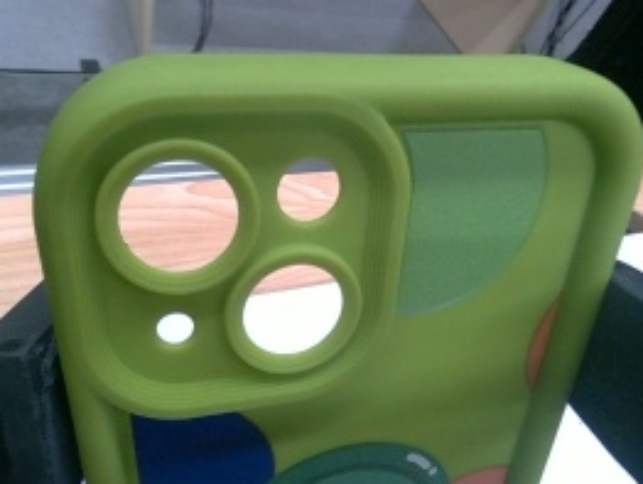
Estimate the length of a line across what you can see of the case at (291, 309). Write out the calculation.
True size ≈ 7.2 cm
Edges: (52, 309), (597, 309)
Apparent size = 597 − 52 = 545 px
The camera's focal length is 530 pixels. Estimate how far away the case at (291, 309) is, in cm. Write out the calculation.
Distance = focal length × true size ÷ apparent size = 530 × 7.2 ÷ 545 = 7.0 cm
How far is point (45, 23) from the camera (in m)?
1.547
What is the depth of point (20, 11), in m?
1.556
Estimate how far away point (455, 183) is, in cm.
6.2
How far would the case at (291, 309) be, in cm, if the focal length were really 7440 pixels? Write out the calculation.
Distance = focal length × true size ÷ apparent size = 7440 × 7.2 ÷ 545 = 98.3 cm
